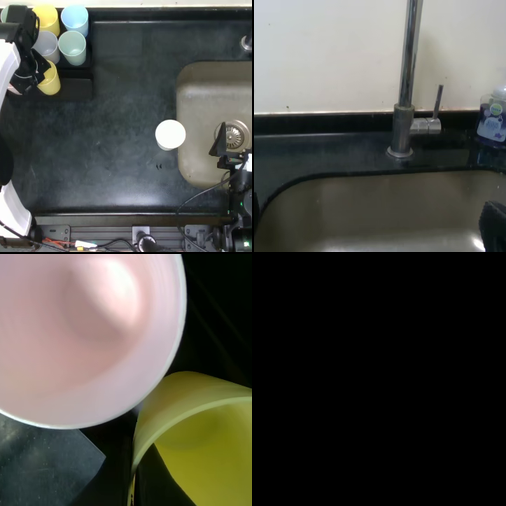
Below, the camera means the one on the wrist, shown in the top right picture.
Operator: How big is the sideways gap from the hand to the soap bottle seen at <500, 115>, and which way? Use centimetres. Number only. Positive means left.
Robot: -25.3
Operator: Is the fingertip distance to the faucet seen at <410, 77> shorter than 50 cm? Yes or no?
Robot: Yes.
Operator: Measured only along the gripper's pointing direction, how far away from the fingertips is the soap bottle seen at <500, 115>? Use centimetres. Number only.
Robot: 34.4
